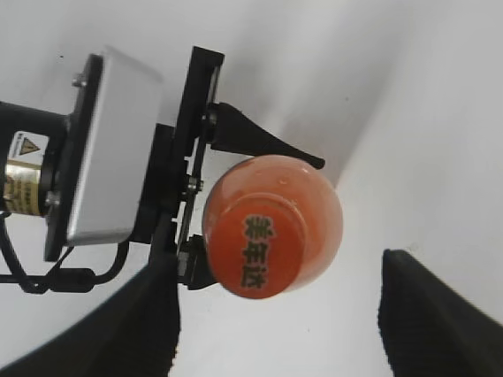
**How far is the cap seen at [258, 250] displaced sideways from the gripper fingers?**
Left by 0.007 m

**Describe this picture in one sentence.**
A black and silver gripper reaches in from the left beside a rounded orange object with dark Chinese lettering, against a plain pale surface.

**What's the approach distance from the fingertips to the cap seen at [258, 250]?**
0.019 m

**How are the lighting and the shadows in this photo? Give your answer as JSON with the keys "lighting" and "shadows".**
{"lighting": "fairly even, with a pale surface", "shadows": "soft, with dark blurry patches near the bottom"}

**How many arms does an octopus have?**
Eight arms

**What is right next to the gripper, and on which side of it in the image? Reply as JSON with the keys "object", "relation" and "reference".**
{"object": "rounded orange object", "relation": "to the right of", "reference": "gripper"}

